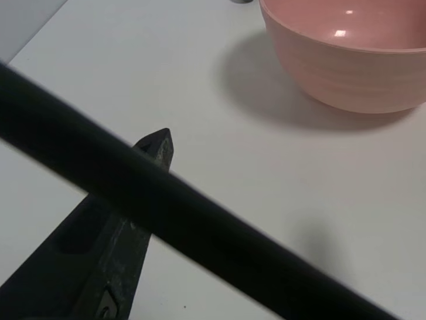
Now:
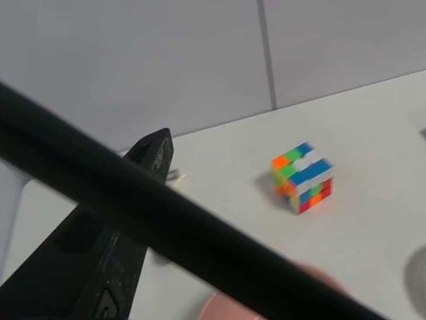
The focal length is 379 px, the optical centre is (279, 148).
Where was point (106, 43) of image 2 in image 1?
out of view
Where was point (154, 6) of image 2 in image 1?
out of view
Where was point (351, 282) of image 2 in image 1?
out of view
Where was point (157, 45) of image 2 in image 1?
out of view
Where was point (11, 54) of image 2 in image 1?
out of view
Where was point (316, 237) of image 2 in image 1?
hidden
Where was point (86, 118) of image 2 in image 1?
out of view
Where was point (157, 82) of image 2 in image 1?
out of view
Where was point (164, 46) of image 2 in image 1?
out of view
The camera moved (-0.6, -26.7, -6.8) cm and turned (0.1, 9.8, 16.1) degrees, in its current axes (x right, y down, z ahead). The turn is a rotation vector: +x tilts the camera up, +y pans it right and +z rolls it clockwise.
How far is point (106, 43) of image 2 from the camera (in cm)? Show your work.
In image 1: out of view, so can't triangulate
Depth by eye ~ 47.3 cm
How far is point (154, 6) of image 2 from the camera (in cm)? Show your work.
In image 1: out of view, so can't triangulate
Depth by eye ~ 45.9 cm
